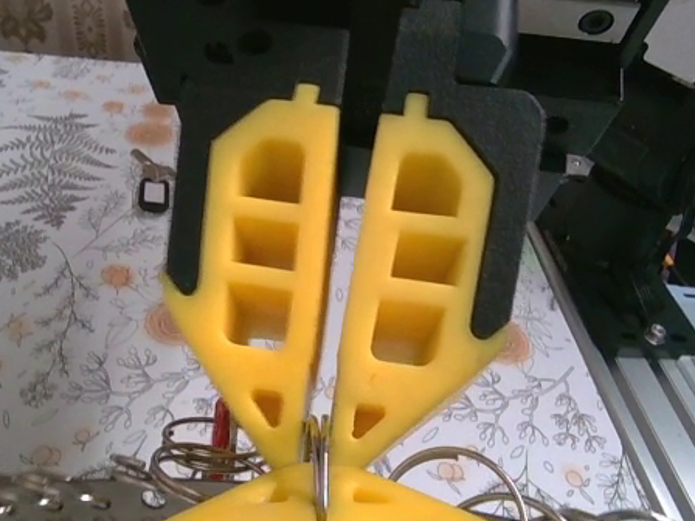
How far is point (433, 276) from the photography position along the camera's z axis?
10.5cm

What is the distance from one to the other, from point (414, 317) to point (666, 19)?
1.128ft

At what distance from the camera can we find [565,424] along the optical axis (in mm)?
350

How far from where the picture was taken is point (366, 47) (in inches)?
4.43

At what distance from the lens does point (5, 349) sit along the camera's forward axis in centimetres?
32.4

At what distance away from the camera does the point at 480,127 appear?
0.098 metres

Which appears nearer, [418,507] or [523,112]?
[418,507]

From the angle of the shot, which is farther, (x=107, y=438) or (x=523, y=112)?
(x=107, y=438)

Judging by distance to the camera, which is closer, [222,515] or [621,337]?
[222,515]

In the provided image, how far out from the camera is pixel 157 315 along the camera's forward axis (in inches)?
14.23

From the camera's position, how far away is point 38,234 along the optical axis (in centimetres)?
39.6

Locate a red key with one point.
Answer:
(222, 427)

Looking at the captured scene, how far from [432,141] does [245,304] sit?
0.041 meters

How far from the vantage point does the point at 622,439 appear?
0.349 m

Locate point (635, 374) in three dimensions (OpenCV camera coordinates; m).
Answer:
(0.181, 0.072, 0.390)

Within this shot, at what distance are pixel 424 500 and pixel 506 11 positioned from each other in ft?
0.254

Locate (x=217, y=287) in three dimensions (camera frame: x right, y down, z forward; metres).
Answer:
(-0.021, 0.004, 0.096)

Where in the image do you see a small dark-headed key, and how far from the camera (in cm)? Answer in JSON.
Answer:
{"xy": [152, 188], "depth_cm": 44.9}

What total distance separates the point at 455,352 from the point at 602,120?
66mm
